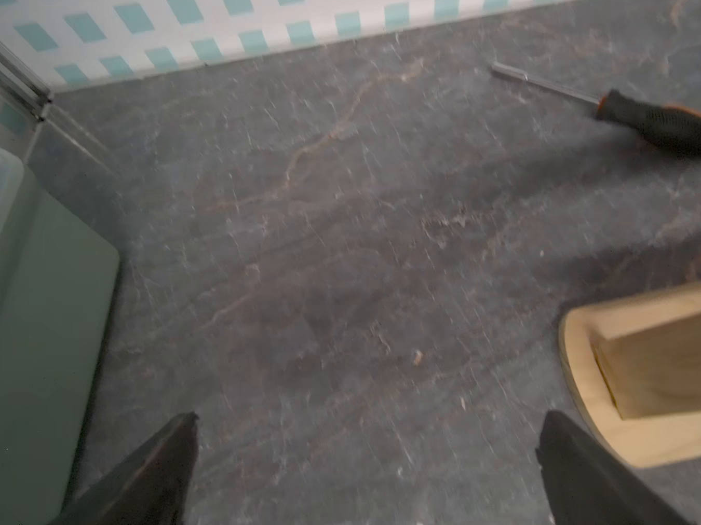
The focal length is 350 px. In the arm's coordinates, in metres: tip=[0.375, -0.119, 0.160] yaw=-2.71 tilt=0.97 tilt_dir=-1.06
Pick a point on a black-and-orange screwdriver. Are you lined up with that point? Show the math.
Black-and-orange screwdriver: pixel (681, 130)
Spot straight below the gripper: (392, 441)
Gap right in the picture ≈ 0.232 m
Gap up in the picture ≈ 0.197 m
Picture right, in the arm's axes = (cos(yaw), sin(yaw)) = (cos(-2.71), sin(-2.71)) = (-0.908, -0.418)
Picture up, in the arm's axes = (-sin(yaw), cos(yaw)) = (0.418, -0.908)
Move = gap right × picture right + gap up × picture up = 0.232 × (-0.908, -0.418) + 0.197 × (0.418, -0.908) = (-0.128, -0.276) m
Goal = tip + move = (0.375, -0.119) + (-0.128, -0.276) = (0.247, -0.395) m
Length of the move = √((-0.128)² + (-0.276)²) = 0.304 m
Lined up (within 0.02 m)? 0.304 ≥ 0.02, so no
